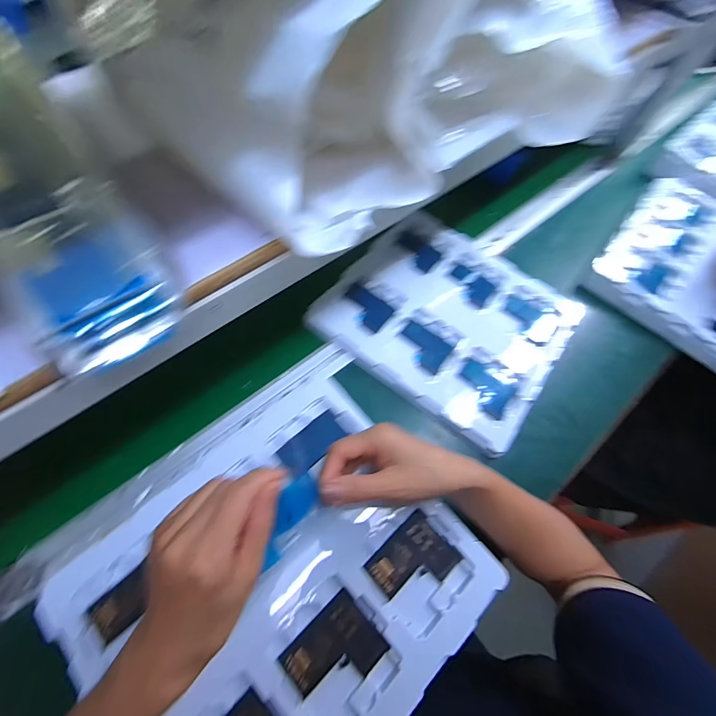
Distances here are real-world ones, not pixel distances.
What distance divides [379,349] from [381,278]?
0.123 m

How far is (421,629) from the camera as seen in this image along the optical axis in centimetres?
31.3

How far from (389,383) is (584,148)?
26.62 inches

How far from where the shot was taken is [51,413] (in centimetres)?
24.4

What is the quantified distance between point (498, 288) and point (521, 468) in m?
0.267

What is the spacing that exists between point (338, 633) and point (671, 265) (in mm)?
703

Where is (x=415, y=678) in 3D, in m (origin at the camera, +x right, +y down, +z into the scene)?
(0.048, 0.268, 0.293)

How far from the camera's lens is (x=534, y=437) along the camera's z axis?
449mm

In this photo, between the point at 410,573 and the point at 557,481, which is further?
the point at 557,481

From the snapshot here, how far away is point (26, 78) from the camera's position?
272 millimetres

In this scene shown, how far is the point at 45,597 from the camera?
0.294 meters

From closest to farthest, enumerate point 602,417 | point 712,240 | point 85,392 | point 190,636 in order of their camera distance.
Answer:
point 190,636
point 85,392
point 602,417
point 712,240

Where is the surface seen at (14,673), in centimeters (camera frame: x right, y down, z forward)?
(-54.5, 50.1, 55.5)

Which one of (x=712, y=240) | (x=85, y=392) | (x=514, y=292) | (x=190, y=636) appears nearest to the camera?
(x=190, y=636)

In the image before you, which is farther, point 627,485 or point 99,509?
point 627,485

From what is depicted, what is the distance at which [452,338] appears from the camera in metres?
0.496

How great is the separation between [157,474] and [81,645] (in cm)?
15.5

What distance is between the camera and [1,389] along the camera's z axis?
0.210 metres

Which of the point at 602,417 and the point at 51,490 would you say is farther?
the point at 602,417

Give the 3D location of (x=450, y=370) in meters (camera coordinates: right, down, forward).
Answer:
(0.128, 0.017, 0.484)

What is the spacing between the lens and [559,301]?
1.754 feet

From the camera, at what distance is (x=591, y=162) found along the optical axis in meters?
0.706

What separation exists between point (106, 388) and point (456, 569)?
1.126 ft
